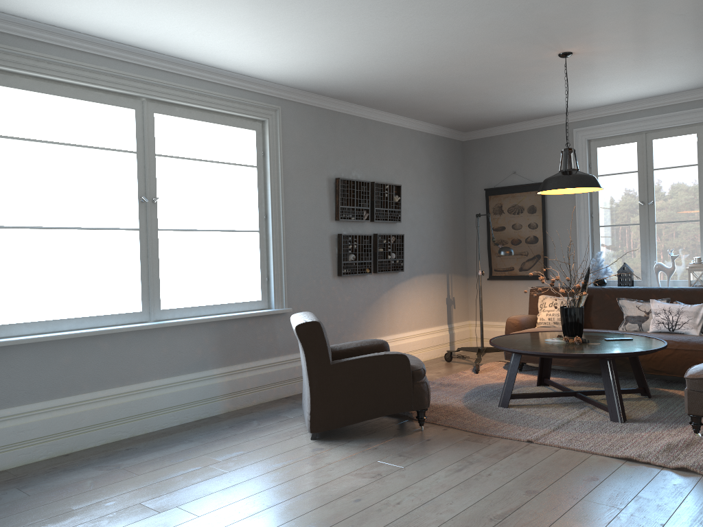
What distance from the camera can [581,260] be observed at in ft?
22.3

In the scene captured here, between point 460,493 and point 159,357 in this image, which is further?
point 159,357

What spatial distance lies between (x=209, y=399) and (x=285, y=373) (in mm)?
803

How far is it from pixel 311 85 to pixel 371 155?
1.24m

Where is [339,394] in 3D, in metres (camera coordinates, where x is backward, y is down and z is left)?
(-4.02, 0.89, 0.08)

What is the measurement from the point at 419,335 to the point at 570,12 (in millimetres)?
3911

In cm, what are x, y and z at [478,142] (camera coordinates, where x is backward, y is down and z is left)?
(-764, -147, -160)

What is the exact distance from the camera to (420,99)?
600 centimetres

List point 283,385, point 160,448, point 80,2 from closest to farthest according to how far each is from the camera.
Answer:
1. point 80,2
2. point 160,448
3. point 283,385

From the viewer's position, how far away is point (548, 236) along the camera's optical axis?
706cm

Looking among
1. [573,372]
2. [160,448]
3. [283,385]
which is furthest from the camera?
[573,372]

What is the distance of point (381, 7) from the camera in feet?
12.4

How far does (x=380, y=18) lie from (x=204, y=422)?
3.13 meters

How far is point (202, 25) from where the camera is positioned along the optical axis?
3956 mm

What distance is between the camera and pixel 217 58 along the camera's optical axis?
460cm

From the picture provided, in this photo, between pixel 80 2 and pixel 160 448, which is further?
pixel 160 448

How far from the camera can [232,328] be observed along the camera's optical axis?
497 centimetres

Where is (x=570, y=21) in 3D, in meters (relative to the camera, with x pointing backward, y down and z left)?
(-4.10, -1.60, -1.47)

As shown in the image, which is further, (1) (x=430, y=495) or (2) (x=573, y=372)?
(2) (x=573, y=372)

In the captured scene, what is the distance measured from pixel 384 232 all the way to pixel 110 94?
315 centimetres

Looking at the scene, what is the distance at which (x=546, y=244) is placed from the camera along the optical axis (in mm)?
7049

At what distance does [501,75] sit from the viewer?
5289 mm

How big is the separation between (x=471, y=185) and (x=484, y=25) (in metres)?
3.71
